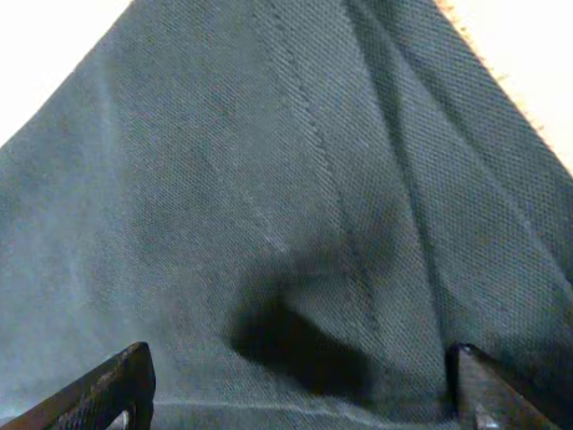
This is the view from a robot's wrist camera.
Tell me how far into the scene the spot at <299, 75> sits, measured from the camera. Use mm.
96 millimeters
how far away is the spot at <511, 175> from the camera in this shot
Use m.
0.082 meters
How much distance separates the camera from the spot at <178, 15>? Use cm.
11.1 centimeters
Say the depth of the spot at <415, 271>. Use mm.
92 millimeters
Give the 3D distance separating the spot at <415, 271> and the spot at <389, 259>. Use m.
0.006 meters
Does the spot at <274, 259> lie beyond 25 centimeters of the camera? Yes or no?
no
